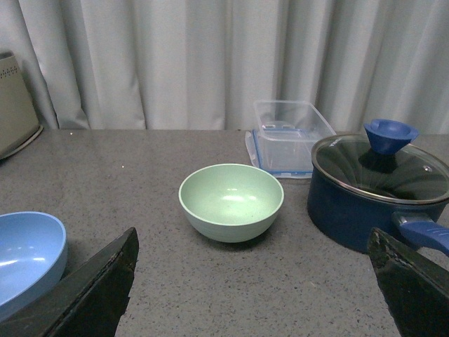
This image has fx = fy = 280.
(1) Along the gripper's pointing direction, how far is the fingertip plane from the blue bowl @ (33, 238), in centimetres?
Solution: about 17 cm
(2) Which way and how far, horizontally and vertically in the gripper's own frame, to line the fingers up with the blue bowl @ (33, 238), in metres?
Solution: left 0.24 m / down 0.17 m
